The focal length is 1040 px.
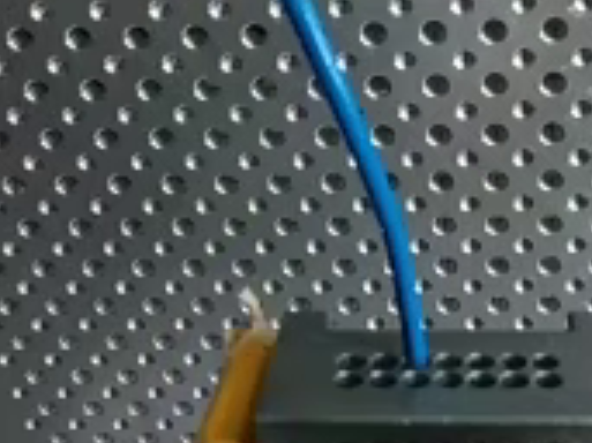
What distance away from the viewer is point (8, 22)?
367 mm

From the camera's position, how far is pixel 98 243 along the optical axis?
1.383ft

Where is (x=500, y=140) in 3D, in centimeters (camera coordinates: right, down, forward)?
(7.2, -2.9, 36.5)

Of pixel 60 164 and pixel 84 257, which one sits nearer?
pixel 60 164

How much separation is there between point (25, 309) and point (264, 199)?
4.75 inches

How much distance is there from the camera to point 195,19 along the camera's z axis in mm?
355

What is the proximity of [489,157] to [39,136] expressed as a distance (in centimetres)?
16.3

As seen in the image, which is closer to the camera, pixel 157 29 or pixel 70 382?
pixel 157 29

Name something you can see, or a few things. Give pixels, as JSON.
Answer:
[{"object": "small black rectangular connector block", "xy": [448, 389]}]

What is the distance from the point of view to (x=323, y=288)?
1.382ft

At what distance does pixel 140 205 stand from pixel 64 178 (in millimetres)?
30

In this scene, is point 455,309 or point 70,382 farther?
point 70,382

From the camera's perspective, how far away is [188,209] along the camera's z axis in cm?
40.4

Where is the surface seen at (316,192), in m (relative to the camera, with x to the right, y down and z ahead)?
(0.008, -0.011, 0.390)

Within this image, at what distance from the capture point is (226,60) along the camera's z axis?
1.201 ft

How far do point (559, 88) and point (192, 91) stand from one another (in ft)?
0.419

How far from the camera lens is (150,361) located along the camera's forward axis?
0.460 metres

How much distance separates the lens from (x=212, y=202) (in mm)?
405
